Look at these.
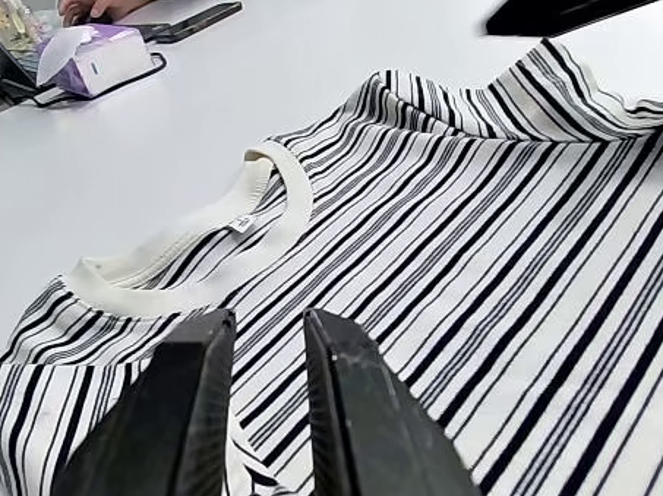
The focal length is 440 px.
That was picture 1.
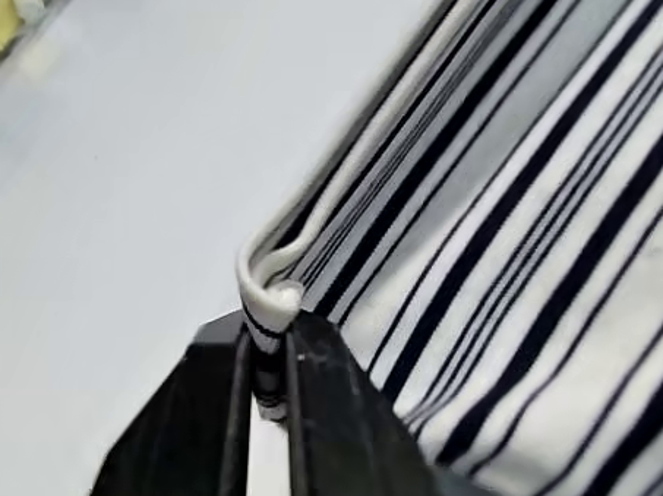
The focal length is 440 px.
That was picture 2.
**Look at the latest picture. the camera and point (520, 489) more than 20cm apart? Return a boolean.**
false

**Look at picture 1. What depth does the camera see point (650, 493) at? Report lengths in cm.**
11.7cm

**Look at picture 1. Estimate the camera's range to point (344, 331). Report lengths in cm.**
8.3cm

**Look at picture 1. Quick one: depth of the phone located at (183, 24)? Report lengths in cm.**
74.6cm

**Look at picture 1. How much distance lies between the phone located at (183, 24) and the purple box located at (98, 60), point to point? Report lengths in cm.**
24.7cm

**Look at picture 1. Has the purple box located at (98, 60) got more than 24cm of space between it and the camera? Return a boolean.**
true

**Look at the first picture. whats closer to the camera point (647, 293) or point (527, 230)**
point (647, 293)

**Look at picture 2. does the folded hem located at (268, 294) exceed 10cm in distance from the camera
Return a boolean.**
false

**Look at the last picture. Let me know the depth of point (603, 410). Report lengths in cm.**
8.8cm

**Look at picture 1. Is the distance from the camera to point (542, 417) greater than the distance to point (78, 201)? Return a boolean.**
false

